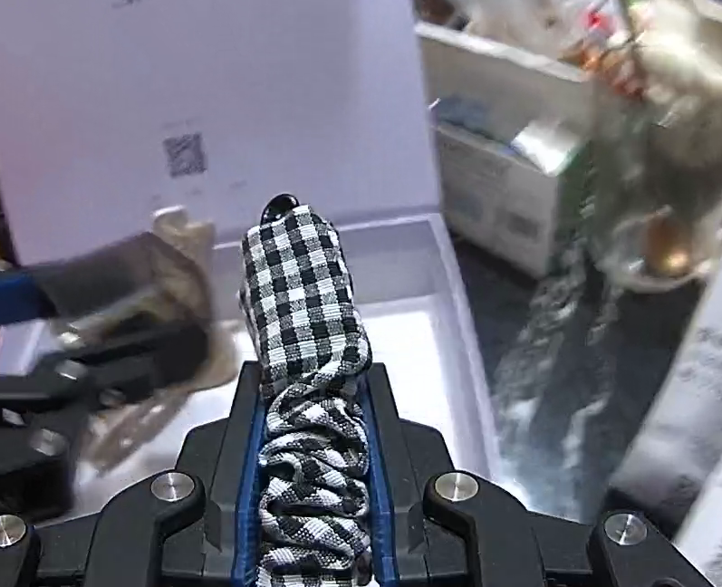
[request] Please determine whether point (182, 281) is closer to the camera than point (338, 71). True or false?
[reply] true
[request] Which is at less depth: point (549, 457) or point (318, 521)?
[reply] point (318, 521)
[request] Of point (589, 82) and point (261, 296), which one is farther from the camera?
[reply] point (589, 82)
